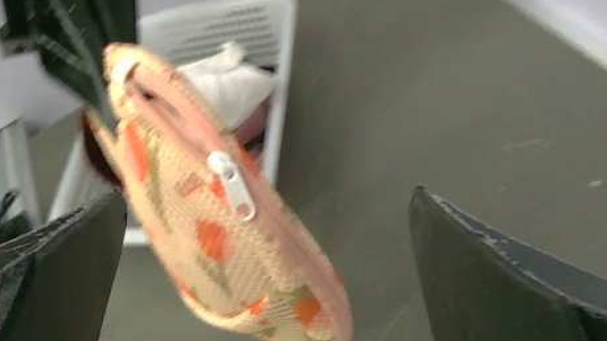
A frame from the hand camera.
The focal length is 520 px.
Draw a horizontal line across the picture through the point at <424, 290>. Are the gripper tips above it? Yes.
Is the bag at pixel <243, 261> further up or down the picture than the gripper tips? Down.
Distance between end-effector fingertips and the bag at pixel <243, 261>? Approximately 2.6 inches.
